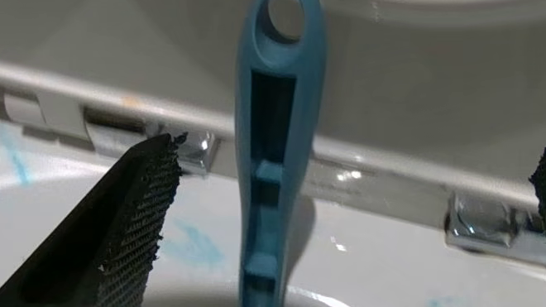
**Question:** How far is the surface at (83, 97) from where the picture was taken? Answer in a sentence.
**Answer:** The distance from the camera to the surface at (83, 97) is 237 mm.

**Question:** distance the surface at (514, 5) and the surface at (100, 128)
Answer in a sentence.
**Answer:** A string stretched from the surface at (514, 5) to the surface at (100, 128) would measure 183 mm.

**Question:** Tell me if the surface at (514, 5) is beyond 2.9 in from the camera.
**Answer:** Yep.

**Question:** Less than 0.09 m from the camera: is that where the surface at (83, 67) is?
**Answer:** Nope.

